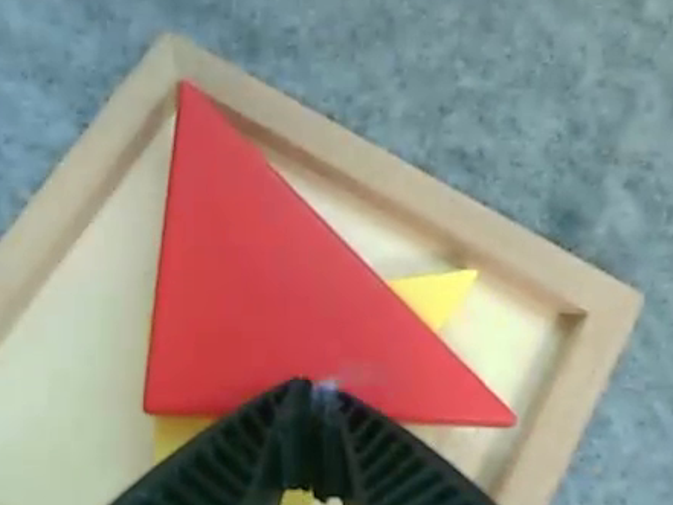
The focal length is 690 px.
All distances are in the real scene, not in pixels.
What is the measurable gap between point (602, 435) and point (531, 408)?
1.9 centimetres

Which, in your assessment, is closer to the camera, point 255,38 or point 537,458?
point 537,458

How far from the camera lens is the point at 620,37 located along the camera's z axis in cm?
17.4

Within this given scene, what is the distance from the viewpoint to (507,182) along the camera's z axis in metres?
0.161

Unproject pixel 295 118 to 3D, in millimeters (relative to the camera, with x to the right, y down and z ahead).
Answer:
(-9, -30, 155)

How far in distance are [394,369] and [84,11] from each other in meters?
0.116

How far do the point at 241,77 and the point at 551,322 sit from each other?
0.288ft

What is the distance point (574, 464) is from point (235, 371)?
0.073 metres

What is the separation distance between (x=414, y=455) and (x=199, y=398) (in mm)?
44

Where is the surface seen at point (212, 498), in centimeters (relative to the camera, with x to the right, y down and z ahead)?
(-1.7, 3.3, 9.2)

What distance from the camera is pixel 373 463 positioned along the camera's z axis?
104mm

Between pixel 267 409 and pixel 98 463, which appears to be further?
pixel 98 463

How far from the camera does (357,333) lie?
12.8cm

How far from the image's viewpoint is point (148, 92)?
15.6cm

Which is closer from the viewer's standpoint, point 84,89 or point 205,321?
point 205,321

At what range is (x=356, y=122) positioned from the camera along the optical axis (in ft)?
0.538

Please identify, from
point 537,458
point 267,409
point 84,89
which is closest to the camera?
point 267,409

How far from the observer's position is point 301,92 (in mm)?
166

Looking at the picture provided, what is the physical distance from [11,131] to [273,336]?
0.268 feet

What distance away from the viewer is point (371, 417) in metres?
0.110

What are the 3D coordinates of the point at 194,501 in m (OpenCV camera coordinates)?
(-0.019, 0.033, 0.091)

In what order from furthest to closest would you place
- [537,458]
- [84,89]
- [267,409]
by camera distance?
[84,89] > [537,458] > [267,409]

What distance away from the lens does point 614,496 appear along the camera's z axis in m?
0.140
